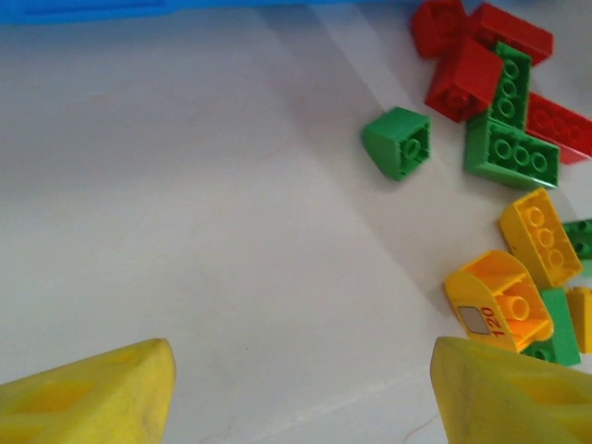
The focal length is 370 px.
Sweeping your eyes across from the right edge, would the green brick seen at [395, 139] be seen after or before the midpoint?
before
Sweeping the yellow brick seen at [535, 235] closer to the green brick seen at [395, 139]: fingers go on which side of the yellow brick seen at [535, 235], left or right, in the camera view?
right
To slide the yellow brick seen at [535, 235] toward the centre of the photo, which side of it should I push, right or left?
right
